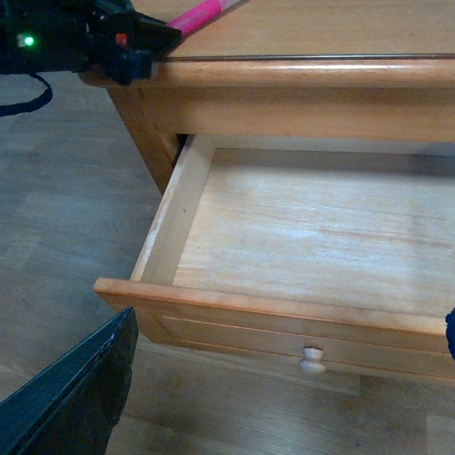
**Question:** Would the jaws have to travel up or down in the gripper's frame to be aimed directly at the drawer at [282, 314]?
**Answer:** down

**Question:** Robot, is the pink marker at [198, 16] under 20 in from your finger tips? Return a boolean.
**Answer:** true

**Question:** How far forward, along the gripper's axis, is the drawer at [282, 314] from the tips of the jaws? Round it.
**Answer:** about 14 cm

